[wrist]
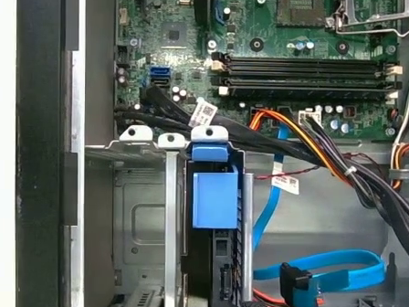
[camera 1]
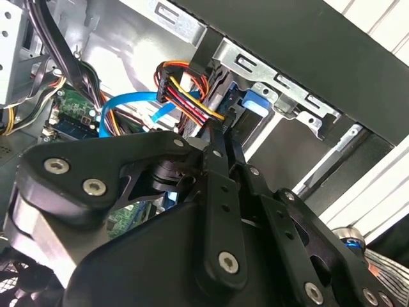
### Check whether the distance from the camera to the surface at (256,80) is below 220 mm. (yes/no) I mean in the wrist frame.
No.

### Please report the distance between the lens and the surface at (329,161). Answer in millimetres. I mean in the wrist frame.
257 mm.

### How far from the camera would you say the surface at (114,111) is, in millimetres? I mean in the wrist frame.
298 mm.

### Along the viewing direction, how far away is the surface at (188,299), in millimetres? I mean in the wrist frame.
171 mm.

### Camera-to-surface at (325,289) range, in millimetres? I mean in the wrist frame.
181 mm.

